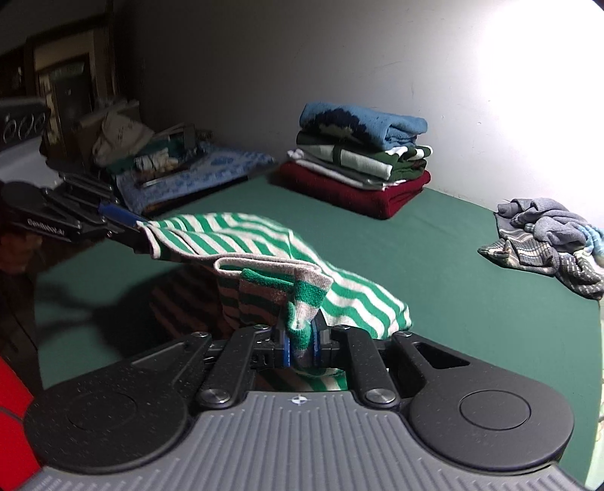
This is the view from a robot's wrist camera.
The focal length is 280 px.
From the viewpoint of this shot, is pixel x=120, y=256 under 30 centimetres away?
no

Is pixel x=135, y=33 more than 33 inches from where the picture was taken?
yes

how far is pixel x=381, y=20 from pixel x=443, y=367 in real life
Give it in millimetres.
roughly 724 millimetres

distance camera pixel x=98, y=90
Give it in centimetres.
roughly 154.6 centimetres

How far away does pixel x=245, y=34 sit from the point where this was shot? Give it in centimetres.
roughly 77.9 centimetres

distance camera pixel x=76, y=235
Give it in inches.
roughly 6.5 inches

